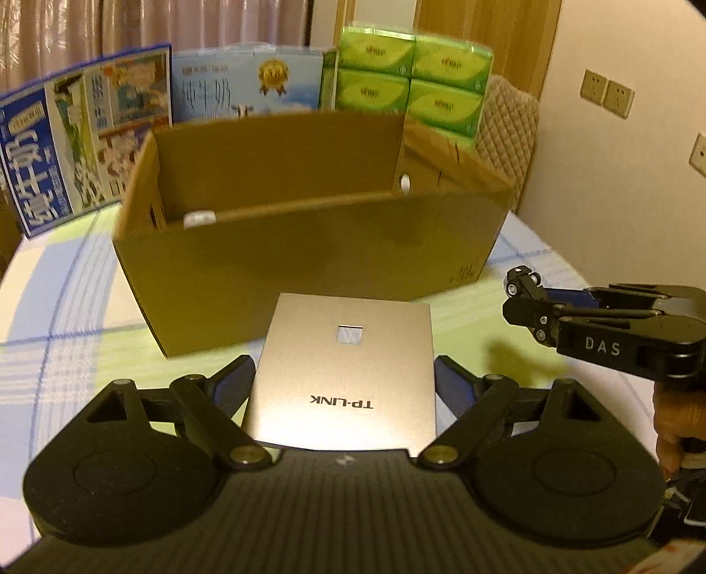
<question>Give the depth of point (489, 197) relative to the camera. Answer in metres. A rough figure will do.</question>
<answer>0.27 metres</answer>
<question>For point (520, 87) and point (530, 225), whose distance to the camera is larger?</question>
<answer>Point (530, 225)</answer>
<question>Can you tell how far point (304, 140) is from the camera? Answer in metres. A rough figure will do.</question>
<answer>0.38 metres</answer>
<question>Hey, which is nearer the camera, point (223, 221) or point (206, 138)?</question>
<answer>Point (223, 221)</answer>
